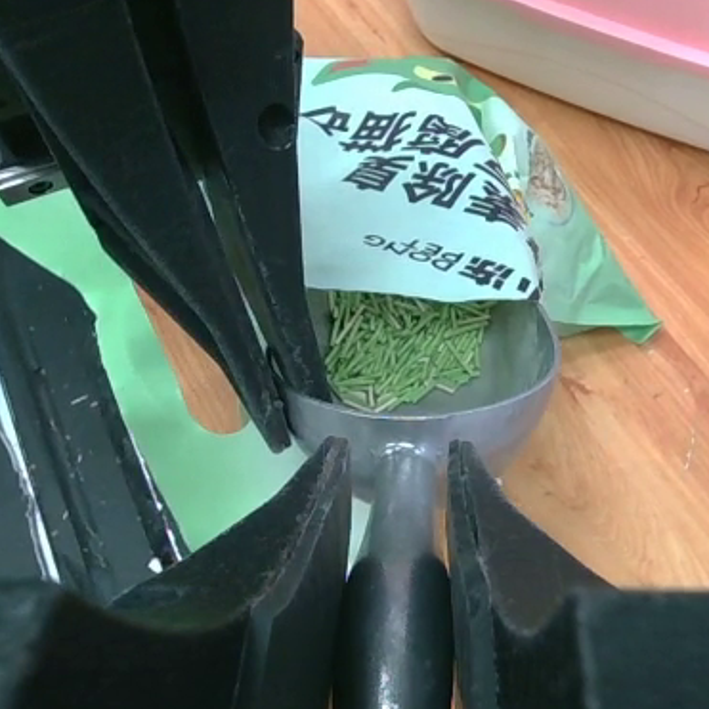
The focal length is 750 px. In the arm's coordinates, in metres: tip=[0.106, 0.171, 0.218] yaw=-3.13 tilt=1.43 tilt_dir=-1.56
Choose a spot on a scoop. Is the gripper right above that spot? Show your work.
Scoop: at (394, 637)
Spot straight below the gripper: (401, 462)
Offset right in the image ≈ 0.001 m
Offset up in the image ≈ -0.039 m
Image right, in the arm's axes = (cos(yaw), sin(yaw)) = (cos(-3.13), sin(-3.13)) = (-1.000, -0.012)
Image up, in the arm's axes = (-sin(yaw), cos(yaw)) = (0.012, -1.000)
Move = offset right · image right + offset up · image up = 0.001 · (-1.000, -0.012) + (-0.039) · (0.012, -1.000) = (-0.001, 0.039) m
New position = tip + move = (0.106, 0.171) + (-0.001, 0.039) = (0.105, 0.210) m
Distance to move = √((-0.001)² + 0.039²) = 0.039 m
Lined up (within 0.02 m)? 0.039 ≥ 0.02, so no
